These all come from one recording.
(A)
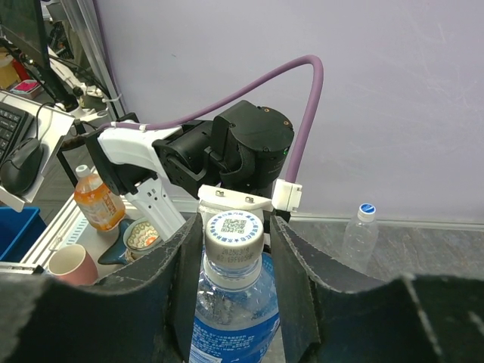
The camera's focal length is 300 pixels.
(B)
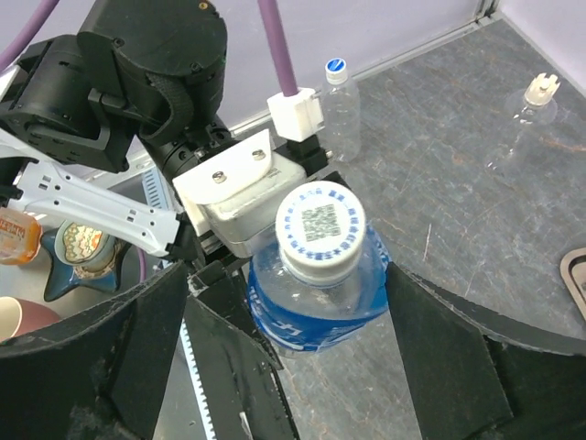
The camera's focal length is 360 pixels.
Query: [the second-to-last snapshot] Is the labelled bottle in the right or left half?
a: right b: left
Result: a
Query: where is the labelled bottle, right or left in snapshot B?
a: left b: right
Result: a
